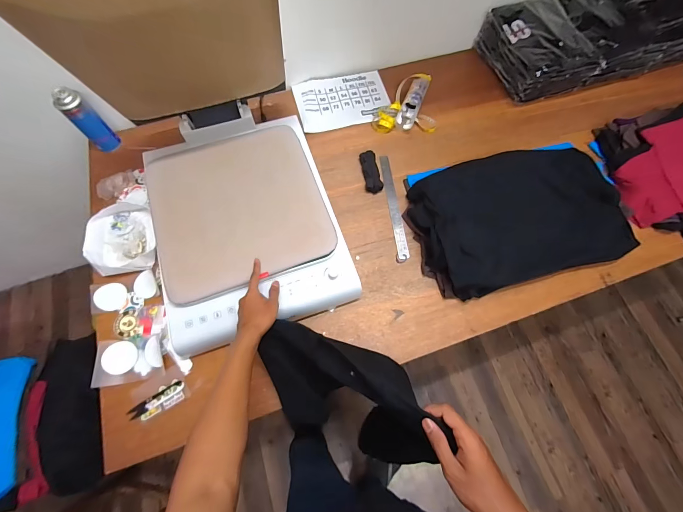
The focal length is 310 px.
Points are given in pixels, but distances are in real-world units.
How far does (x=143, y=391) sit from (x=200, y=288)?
0.257m

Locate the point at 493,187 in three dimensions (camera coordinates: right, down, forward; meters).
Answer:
(0.396, -0.179, 0.805)

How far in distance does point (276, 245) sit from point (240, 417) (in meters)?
0.390

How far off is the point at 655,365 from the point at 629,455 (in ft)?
1.448

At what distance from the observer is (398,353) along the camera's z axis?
2.423 feet

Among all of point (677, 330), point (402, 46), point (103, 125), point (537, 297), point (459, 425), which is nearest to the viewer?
point (459, 425)

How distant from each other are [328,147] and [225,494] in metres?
0.840

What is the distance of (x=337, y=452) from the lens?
1340 millimetres

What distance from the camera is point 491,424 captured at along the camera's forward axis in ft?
4.569

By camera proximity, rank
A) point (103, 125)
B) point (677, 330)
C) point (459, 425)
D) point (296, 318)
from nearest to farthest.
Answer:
point (459, 425) → point (296, 318) → point (103, 125) → point (677, 330)

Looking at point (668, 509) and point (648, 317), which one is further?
point (648, 317)

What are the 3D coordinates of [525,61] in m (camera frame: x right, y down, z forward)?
(0.546, -0.579, 0.907)

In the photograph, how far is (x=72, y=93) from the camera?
0.810 metres

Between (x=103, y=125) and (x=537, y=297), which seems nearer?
(x=537, y=297)

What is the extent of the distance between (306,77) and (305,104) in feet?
0.513

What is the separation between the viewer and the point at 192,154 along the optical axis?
33.12 inches

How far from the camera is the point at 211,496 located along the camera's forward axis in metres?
0.353

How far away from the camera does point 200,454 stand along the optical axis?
1.268 ft

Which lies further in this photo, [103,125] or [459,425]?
[103,125]

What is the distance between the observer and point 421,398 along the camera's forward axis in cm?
144.5

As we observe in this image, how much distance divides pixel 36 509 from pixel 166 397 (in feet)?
4.299

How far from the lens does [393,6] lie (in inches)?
43.59

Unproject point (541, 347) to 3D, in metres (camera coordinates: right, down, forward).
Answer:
(0.965, 0.439, 1.502)
